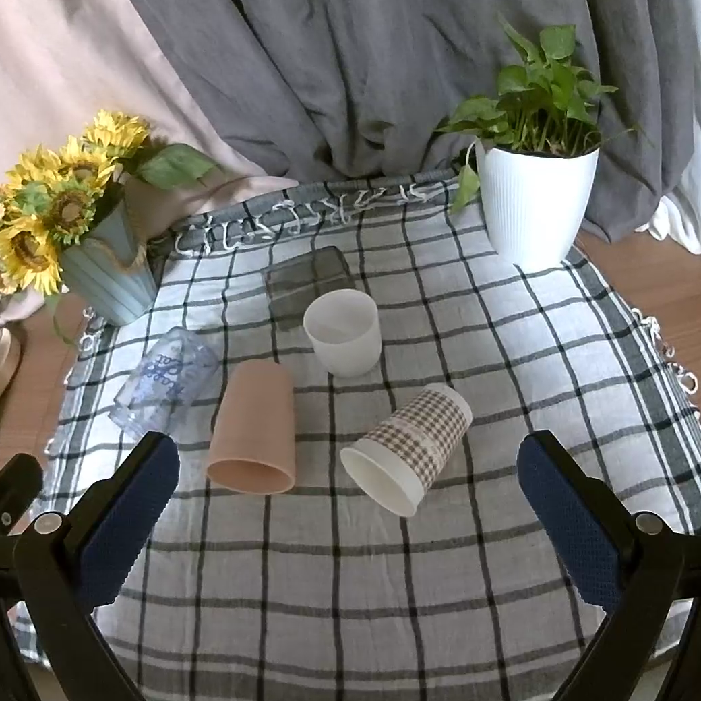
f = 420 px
Which sits in front relative to the camera, the pink cup located at (255, 429) or the white plant pot located at (537, 210)?
The pink cup

Which sits in front relative to the camera, the sunflower pot located at (109, 278) or the checked cloth located at (342, 581)?
The checked cloth

Which sits in front relative to the camera, the checked paper cup located at (409, 449) or the white cup located at (343, 331)?
The checked paper cup

Looking at the white cup located at (343, 331), how wide is it (millimetres)?
64 millimetres

From the pink cup located at (255, 429), how far is the checked cloth located at (342, 581) (millimetres)?
139 millimetres

